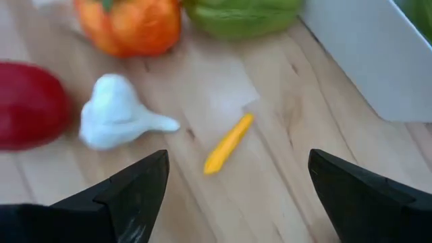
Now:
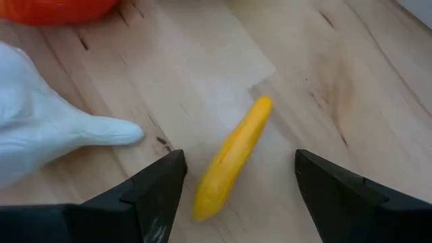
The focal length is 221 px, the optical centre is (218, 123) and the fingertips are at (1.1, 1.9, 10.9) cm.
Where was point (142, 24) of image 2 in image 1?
[182, 59]
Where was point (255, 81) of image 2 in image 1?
[246, 102]
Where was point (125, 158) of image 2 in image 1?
[169, 140]
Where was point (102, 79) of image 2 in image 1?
[157, 90]
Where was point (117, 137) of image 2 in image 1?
[166, 127]
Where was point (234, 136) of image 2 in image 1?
[230, 133]
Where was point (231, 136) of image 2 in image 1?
[229, 133]
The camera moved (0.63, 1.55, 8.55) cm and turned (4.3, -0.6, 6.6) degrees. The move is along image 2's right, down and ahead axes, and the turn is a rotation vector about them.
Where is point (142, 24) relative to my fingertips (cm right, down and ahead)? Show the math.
Same point in image 1: (182, 59)
Lens distortion: small
Without the rotation = (182, 59) rotated by (-4.3, 0.6, -6.6) degrees = (179, 81)
Disparity in y = 81 - 24 = 57 px
Pixels from centre = 81 - 123 = -42 px
Depth = (focal length × move down - pixels from centre × move ahead) / disparity = (221 × 1.55 - (-42) × 8.55) / 57 = (342.55 - (-359.1)) / 57 = 701.65 / 57 = 12.3 cm
Right of the camera = (x - centre x) × depth / focal length = (142 - 218) × 12.3 / 221 = -4.2 cm
Down from the camera = (y - centre y) × depth / focal length = (24 - 123) × 12.3 / 221 = -5.5 cm
Offset = (right, down, depth) - fingertips = (-4.2, -5.5, 12.3) - (1.1, 1.9, 10.9) = (-5.3, -7.4, 1.4) cm
If I closed now, would that point be between the fingertips? no
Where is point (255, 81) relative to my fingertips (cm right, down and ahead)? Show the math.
Same point in image 1: (246, 102)
Lens distortion: small
Without the rotation = (246, 102) rotated by (-4.3, 0.6, -6.6) degrees = (247, 115)
Disparity in y = 115 - 81 = 34 px
Pixels from centre = 115 - 123 = -8 px
Depth = (focal length × move down - pixels from centre × move ahead) / disparity = (221 × 1.55 - (-8) × 8.55) / 34 = (342.55 - (-68.4)) / 34 = 410.95 / 34 = 12.1 cm
Right of the camera = (x - centre x) × depth / focal length = (255 - 218) × 12.1 / 221 = 2.0 cm
Down from the camera = (y - centre y) × depth / focal length = (81 - 123) × 12.1 / 221 = -2.3 cm
Offset = (right, down, depth) - fingertips = (2.0, -2.3, 12.1) - (1.1, 1.9, 10.9) = (0.9, -4.2, 1.2) cm
If I closed now, would that point be between the fingertips? no
